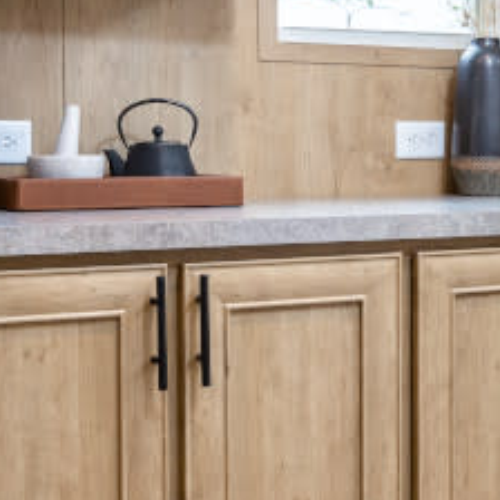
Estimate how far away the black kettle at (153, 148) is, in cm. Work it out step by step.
Edge pixels: (106, 152), (192, 152)
True size ≈ 15.3 cm
Size in pixels = 192 − 106 = 86 px
Focal length ≈ 1200 px
Distance = focal length × true size ÷ size in pixels = 1200 × 15.3 ÷ 86 = 213.5 cm
